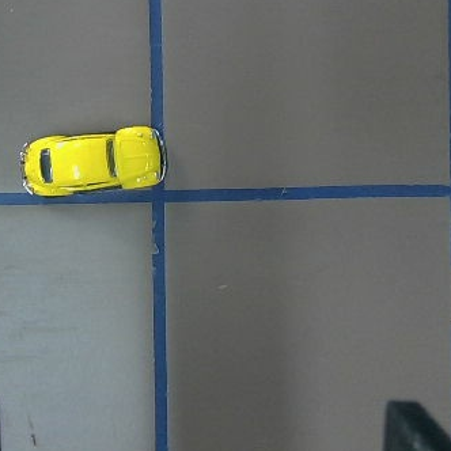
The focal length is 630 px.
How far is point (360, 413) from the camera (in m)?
0.511
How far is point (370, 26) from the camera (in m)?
0.507
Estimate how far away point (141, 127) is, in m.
0.487
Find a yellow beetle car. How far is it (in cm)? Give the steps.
Pixel: (60, 166)
Endpoints: (21, 169), (165, 154)
Size in the image = √((165 − 21)² + (169 − 154)²) = 145 px
Physical size ≈ 11.3 cm
Distance from the camera = focal length × physical size / size in the image = 630 × 11.3 / 145 = 49.1 cm
